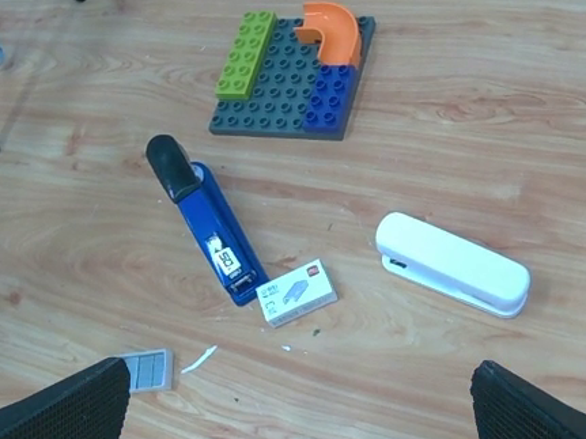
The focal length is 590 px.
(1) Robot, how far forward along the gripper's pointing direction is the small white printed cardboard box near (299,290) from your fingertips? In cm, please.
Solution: 20.1 cm
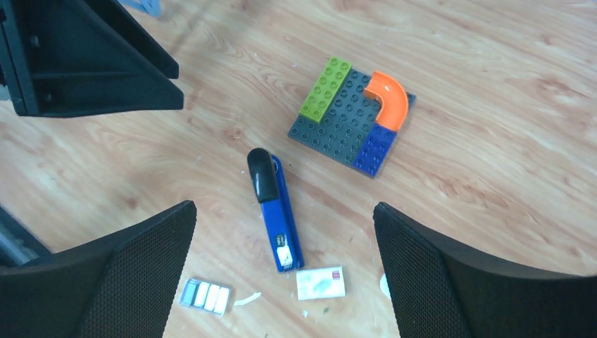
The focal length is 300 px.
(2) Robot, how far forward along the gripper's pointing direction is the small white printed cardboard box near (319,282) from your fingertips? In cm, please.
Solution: 4.3 cm
